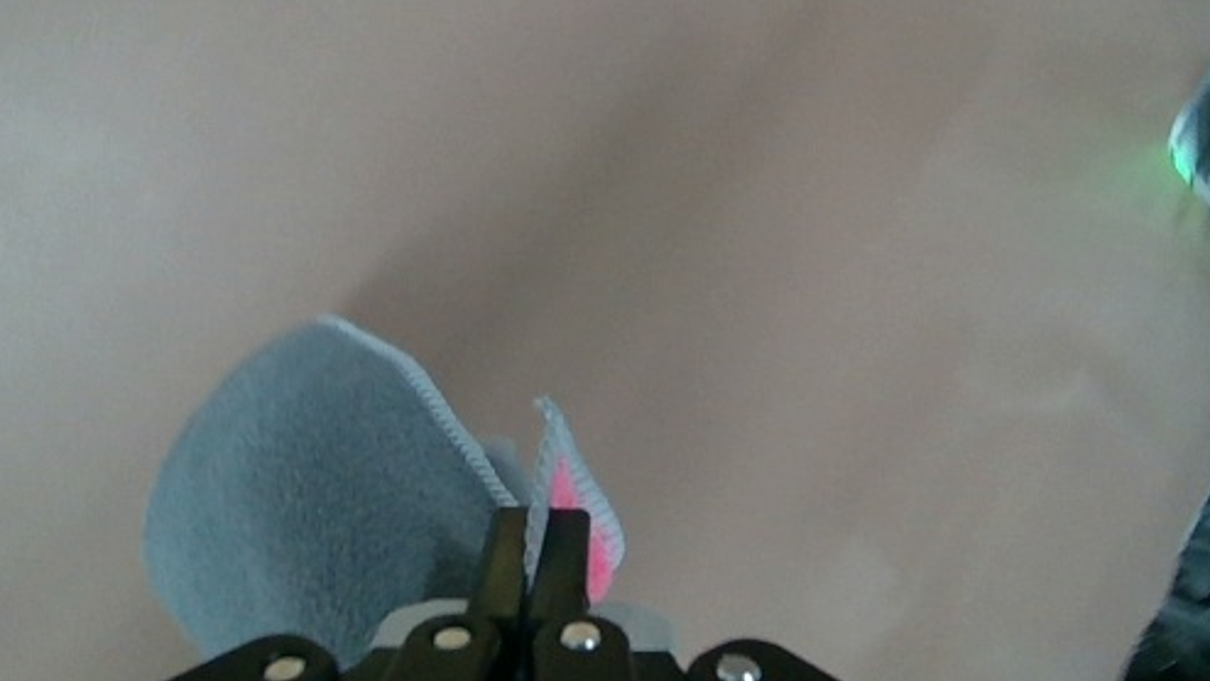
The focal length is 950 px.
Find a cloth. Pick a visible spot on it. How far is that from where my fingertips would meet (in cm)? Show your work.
Where the fingertips would meet: at (538, 563), depth ≈ 16.4 cm
Cloth: at (297, 500), depth ≈ 20.4 cm
Forward = object depth − fingertip depth = 20.4 − 16.4 = 4.0 cm
Right of the fingertips ≈ -5.5 cm
Down from the fingertips ≈ 0.2 cm
Total distance = √(forward² + right² + down²) = √(4.0² + (-5.5)² + 0.2²) = 6.8 cm
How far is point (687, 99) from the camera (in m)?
0.70
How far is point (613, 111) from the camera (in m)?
0.67
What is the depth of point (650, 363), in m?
0.68
